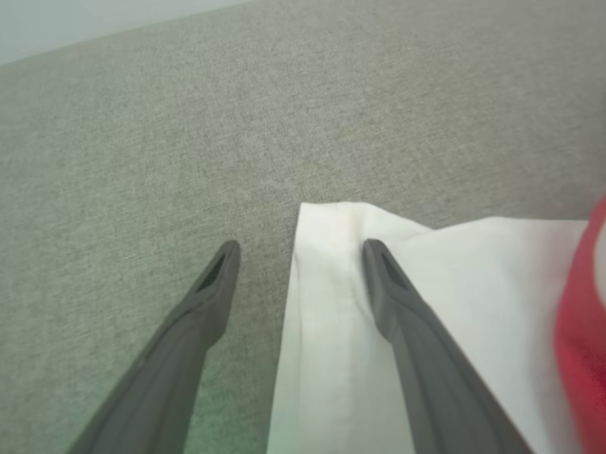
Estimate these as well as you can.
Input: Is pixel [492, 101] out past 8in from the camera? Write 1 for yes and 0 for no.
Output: 0
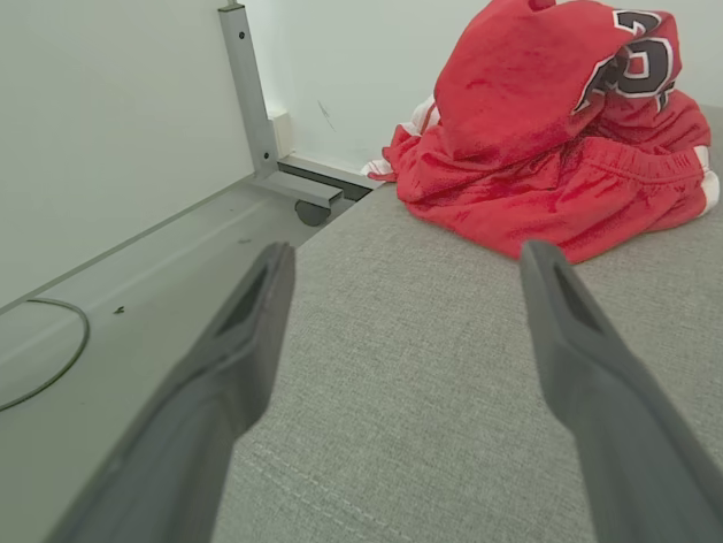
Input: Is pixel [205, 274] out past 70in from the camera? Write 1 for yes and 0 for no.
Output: 0
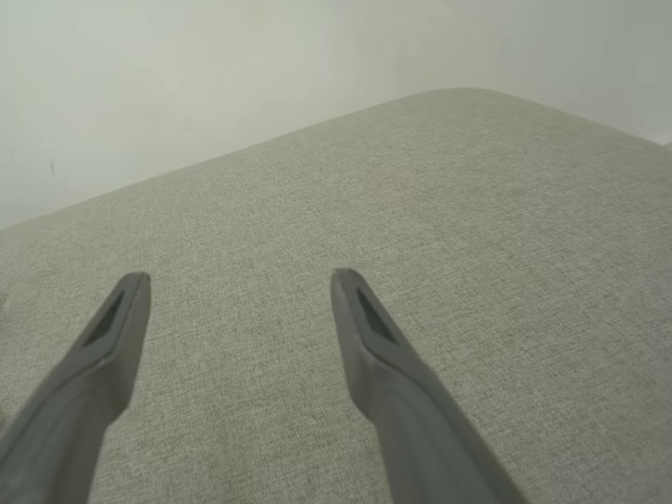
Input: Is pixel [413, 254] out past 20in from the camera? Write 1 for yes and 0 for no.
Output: 0
